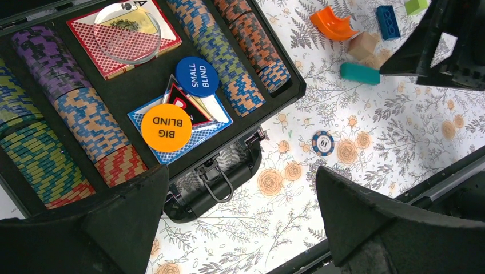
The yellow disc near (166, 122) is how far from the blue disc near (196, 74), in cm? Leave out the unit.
6.4
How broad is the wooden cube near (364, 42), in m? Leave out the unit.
0.042
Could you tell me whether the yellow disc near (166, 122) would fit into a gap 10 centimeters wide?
yes
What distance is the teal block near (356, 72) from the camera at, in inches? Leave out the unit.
16.3
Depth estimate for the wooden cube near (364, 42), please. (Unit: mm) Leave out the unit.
404
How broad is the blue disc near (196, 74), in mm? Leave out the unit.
47
